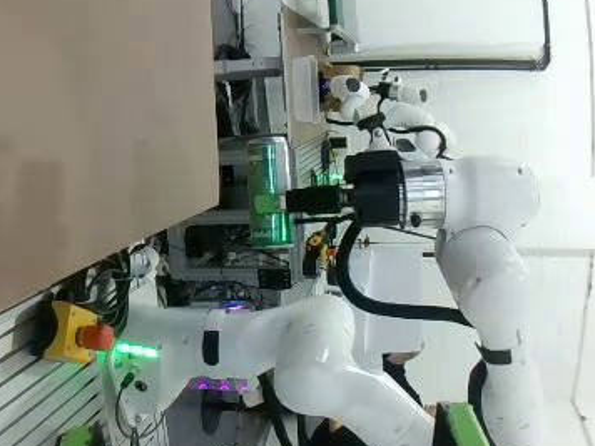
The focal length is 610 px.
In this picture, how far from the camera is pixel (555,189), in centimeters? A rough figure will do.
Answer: 417
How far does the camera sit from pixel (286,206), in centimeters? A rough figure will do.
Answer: 68
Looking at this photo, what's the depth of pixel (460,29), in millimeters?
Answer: 4106
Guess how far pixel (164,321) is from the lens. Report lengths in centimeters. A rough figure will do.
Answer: 98
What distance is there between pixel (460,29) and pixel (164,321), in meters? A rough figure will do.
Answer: 3.76
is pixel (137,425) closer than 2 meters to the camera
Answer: yes
